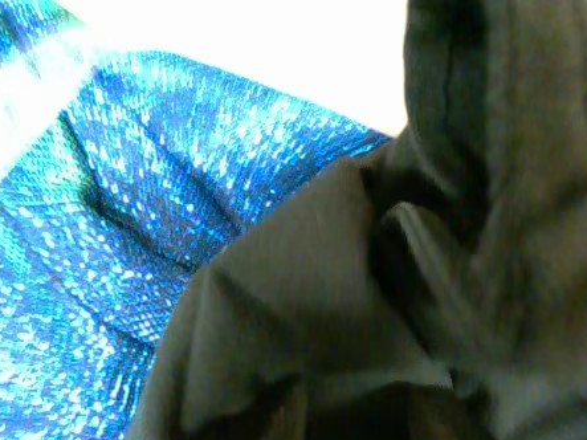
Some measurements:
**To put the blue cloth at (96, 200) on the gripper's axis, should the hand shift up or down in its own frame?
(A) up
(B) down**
A

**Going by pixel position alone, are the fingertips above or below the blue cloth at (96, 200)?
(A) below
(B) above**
A

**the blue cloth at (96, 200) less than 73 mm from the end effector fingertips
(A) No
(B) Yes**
A

